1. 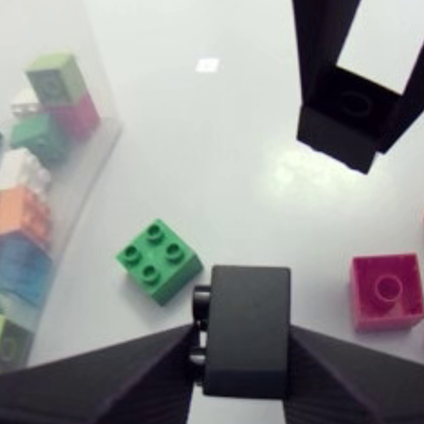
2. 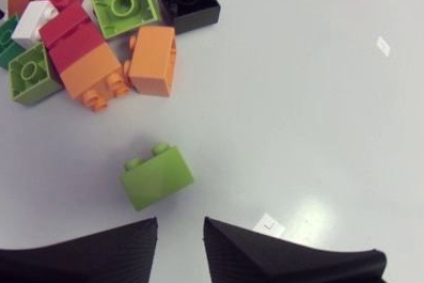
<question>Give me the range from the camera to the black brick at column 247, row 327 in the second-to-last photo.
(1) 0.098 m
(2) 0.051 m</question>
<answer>1</answer>
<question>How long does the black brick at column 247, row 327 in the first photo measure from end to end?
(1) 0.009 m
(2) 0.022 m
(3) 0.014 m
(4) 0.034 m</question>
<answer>4</answer>
